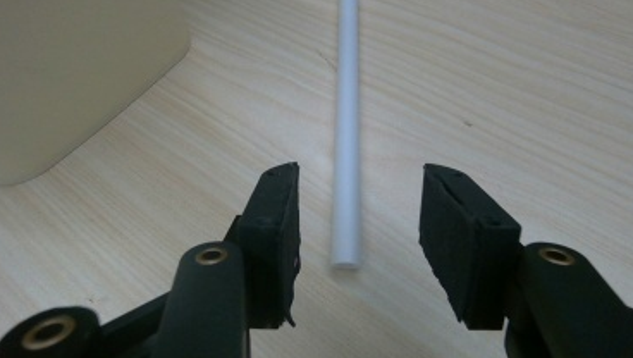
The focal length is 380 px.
The picture puts the spot at pixel <239, 343> at a depth of 51 mm.
As far as I can tell, the spot at pixel <446, 217> is 82 mm from the camera.
The distance separating the spot at pixel <501, 346> and the spot at pixel <446, 217> is roughly 94 mm.
The spot at pixel <360, 133> sits 197 mm from the camera.
The distance between the camera and the spot at pixel <501, 346> comes out to 143 mm.
